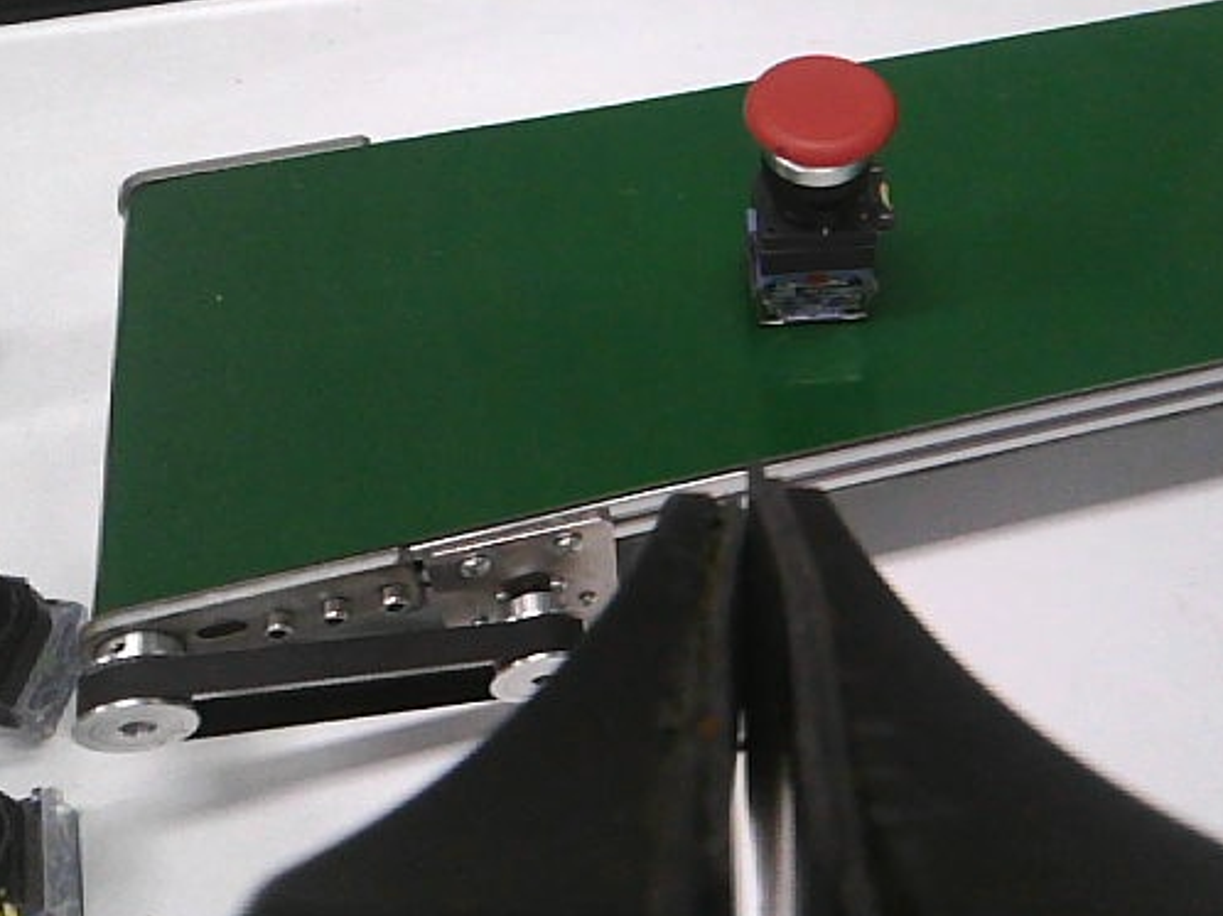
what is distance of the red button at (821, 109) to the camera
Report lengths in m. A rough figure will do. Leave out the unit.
0.29
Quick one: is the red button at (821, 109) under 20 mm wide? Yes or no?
no
